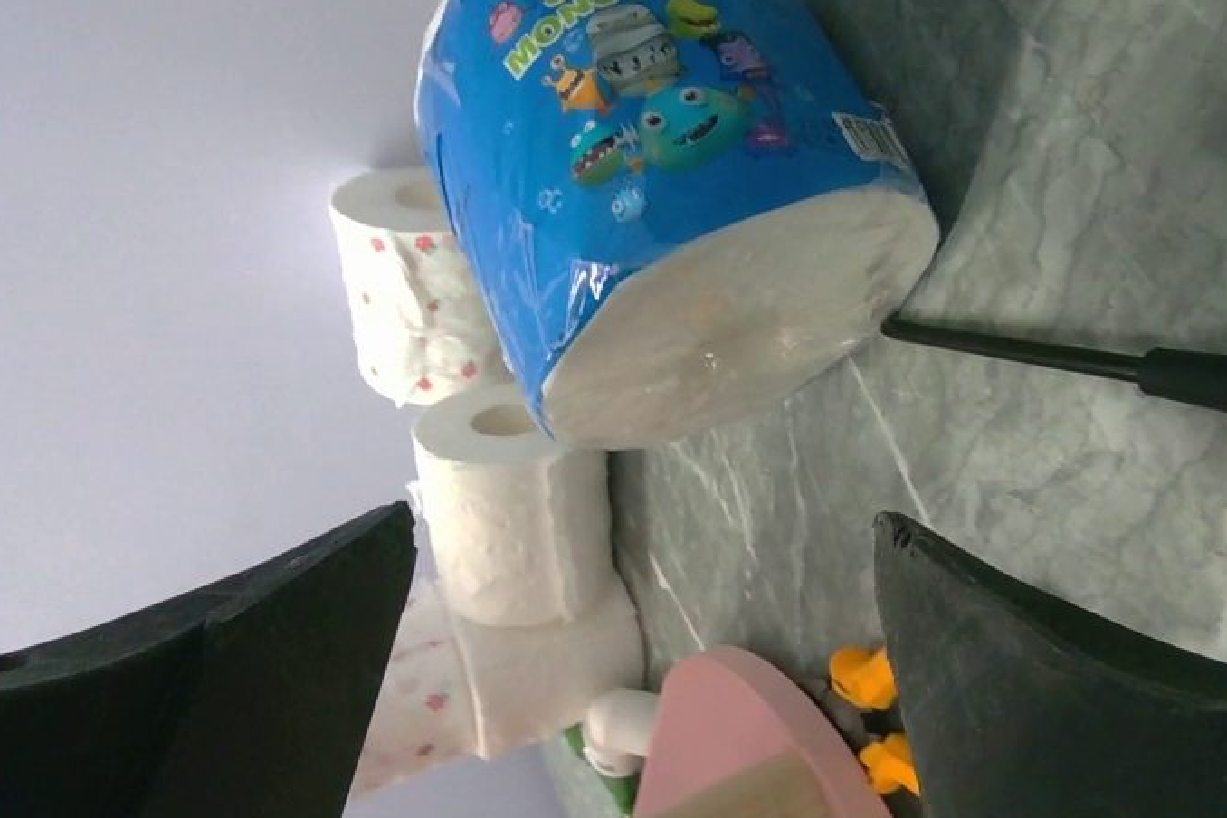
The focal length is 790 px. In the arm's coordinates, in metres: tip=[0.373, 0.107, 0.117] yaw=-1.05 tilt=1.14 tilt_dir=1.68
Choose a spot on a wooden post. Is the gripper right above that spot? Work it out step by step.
Wooden post: pixel (759, 815)
Spot straight below the gripper: (1029, 409)
Error right in the image: about -0.022 m
Error up in the image: about -0.147 m
Image right, in the arm's axes = (cos(yaw), sin(yaw)) = (cos(-1.05), sin(-1.05)) = (0.498, -0.867)
Image up, in the arm's axes = (-sin(yaw), cos(yaw)) = (0.867, 0.498)
Move = error right * image right + error up * image up = -0.022 * (0.498, -0.867) + (-0.147) * (0.867, 0.498) = (-0.138, -0.054) m
Goal = tip + move = (0.373, 0.107) + (-0.138, -0.054) = (0.235, 0.053) m
Distance to move = sqrt((-0.138)^2 + (-0.054)^2) = 0.148 m
Lined up (within 0.02 m)? 0.148 >= 0.02, so no
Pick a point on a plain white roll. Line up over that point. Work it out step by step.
Plain white roll: pixel (513, 489)
Spot straight below the gripper: (1029, 409)
Error right in the image: about -0.213 m
Error up in the image: about -0.127 m
Image right, in the arm's axes = (cos(yaw), sin(yaw)) = (cos(-1.05), sin(-1.05)) = (0.498, -0.867)
Image up, in the arm's axes = (-sin(yaw), cos(yaw)) = (0.867, 0.498)
Move = error right * image right + error up * image up = -0.213 * (0.498, -0.867) + (-0.127) * (0.867, 0.498) = (-0.216, 0.121) m
Goal = tip + move = (0.373, 0.107) + (-0.216, 0.121) = (0.157, 0.228) m
Distance to move = sqrt((-0.216)^2 + 0.121^2) = 0.248 m
Lined up already (within 0.02 m)? 0.248 >= 0.02, so no
